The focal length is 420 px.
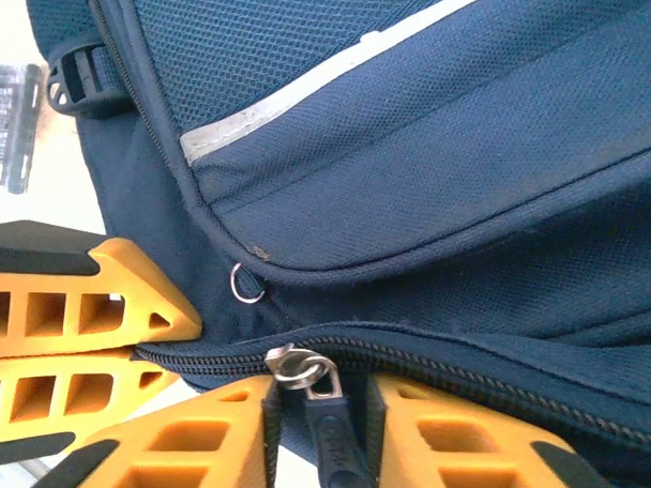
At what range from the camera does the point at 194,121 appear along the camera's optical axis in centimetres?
11.2

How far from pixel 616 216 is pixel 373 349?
0.186ft

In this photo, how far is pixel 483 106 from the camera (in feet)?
0.304

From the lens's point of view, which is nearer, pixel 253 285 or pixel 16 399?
pixel 16 399

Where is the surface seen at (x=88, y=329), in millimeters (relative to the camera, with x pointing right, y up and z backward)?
(-61, -22, -107)

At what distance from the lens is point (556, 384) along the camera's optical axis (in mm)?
72

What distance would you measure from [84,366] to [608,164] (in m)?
0.127

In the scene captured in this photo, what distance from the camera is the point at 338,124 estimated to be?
100 millimetres

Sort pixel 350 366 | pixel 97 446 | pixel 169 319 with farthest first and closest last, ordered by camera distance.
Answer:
pixel 169 319 → pixel 350 366 → pixel 97 446

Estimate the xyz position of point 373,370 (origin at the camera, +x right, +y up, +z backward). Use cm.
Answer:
(1.0, -2.6, -8.6)

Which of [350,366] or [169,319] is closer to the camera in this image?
[350,366]

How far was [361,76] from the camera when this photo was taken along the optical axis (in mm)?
98

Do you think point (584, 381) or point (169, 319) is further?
point (169, 319)

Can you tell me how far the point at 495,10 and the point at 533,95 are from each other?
0.020 metres

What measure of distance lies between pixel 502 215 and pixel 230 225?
6.8 centimetres

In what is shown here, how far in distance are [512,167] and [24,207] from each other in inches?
11.70

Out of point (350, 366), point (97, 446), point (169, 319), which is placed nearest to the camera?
point (97, 446)

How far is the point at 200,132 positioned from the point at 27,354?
0.069m

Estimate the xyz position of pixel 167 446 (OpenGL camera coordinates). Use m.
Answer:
(-0.025, -0.033, -0.067)

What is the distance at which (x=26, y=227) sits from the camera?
0.358 ft

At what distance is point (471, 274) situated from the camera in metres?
0.101

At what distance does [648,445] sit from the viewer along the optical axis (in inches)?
2.59

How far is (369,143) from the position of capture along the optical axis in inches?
3.96
